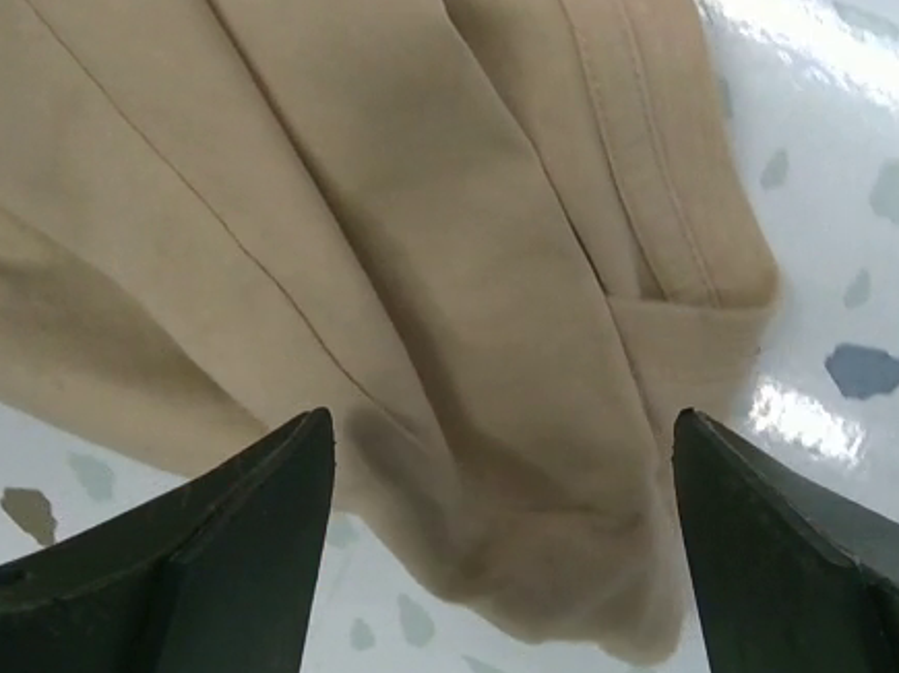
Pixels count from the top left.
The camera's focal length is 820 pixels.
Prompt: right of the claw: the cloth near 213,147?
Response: No.

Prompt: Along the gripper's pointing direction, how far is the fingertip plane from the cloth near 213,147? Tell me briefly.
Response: Looks like 0.044 m.

